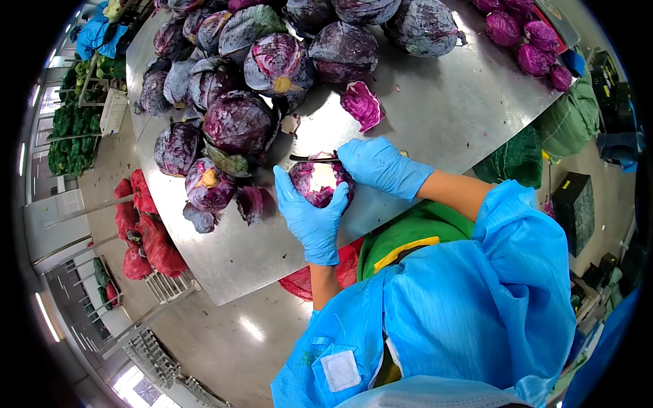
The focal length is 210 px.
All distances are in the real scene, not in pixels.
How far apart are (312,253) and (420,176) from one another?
20.7cm

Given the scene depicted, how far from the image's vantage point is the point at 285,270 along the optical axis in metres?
0.528

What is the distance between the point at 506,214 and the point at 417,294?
0.149m

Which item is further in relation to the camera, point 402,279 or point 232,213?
point 232,213

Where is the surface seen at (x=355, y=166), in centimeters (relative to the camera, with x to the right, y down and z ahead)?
(3.4, -5.0, 31.3)

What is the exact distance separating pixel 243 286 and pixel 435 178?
1.951 ft

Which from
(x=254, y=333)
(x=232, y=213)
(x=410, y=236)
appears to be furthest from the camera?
(x=254, y=333)

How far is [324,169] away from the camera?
0.337 m

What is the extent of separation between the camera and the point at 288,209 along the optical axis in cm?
34.0

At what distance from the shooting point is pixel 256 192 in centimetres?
48.5

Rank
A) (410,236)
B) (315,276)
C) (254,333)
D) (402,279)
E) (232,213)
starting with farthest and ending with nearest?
(254,333) → (232,213) → (410,236) → (315,276) → (402,279)

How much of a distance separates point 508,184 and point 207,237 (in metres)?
0.726

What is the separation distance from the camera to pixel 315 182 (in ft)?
1.082

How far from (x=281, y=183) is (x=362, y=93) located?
242 millimetres

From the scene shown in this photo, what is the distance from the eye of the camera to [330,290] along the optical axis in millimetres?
339

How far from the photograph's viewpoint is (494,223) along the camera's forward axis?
203 millimetres

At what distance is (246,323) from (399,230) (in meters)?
2.047

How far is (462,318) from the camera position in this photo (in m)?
0.152

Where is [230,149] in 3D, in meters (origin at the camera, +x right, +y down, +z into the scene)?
(-0.202, -0.100, 0.371)

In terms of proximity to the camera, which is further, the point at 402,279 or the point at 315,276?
the point at 315,276

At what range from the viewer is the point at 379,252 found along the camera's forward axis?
0.427 meters

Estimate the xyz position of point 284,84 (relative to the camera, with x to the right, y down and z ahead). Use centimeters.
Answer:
(-8.7, -21.1, 33.5)
